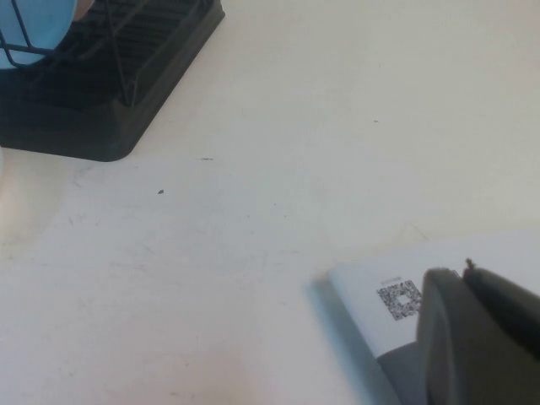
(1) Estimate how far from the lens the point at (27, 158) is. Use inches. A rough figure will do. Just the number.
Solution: 14
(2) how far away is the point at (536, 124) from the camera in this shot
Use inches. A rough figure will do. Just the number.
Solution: 16
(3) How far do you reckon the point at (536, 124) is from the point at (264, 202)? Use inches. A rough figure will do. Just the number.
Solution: 10
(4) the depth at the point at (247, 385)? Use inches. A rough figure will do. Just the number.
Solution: 9
